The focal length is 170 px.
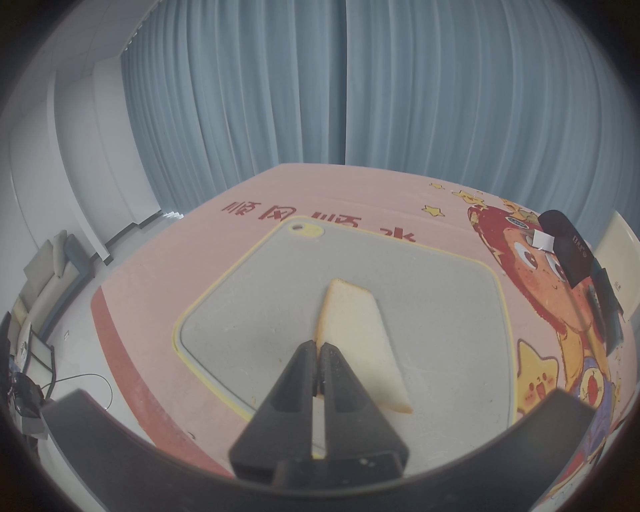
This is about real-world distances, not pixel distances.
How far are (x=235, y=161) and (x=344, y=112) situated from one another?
89.8 cm

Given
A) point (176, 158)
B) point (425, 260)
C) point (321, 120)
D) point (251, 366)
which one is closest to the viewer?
point (251, 366)

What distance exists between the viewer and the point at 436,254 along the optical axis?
16.5 cm

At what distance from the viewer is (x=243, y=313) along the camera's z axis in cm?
12.4

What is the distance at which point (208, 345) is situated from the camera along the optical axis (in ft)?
0.342

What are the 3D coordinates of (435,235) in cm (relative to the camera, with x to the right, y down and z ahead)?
(14.5, -2.6, 19.2)

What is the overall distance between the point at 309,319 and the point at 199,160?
187.8cm

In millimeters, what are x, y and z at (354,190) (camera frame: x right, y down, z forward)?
(64, -121, 303)

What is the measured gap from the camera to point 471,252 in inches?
6.55

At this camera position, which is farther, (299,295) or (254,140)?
(254,140)

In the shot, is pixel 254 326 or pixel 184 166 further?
pixel 184 166

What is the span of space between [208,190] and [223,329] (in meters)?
1.883

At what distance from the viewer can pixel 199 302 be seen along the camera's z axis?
13.2cm

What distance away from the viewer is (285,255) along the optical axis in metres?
0.173

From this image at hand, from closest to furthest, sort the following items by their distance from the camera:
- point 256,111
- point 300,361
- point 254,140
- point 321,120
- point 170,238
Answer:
point 300,361 → point 170,238 → point 321,120 → point 256,111 → point 254,140

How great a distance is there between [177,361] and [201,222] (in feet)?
0.726

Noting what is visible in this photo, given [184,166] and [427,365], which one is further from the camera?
[184,166]

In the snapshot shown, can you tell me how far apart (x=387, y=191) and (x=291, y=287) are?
0.262 metres

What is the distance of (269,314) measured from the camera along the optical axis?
0.406 ft

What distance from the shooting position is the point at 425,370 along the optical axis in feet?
0.280

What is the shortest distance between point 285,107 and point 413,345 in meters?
1.201

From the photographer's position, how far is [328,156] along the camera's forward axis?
88.5cm

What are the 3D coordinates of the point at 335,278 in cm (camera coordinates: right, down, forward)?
(1.3, 1.9, 14.5)
